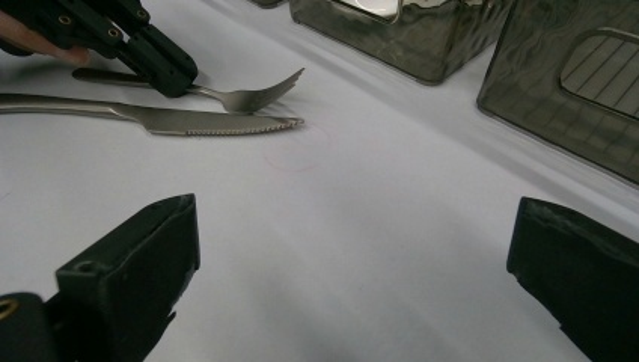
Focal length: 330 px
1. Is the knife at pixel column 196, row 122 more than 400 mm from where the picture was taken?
No
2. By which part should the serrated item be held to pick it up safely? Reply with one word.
Handle
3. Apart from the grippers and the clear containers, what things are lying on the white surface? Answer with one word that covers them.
Cutlery
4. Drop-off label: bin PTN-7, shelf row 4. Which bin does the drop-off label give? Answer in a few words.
Bin PTN-7
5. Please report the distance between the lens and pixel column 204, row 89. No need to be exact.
~224 mm
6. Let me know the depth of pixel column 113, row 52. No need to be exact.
~196 mm
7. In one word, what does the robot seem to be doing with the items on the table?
Sorting
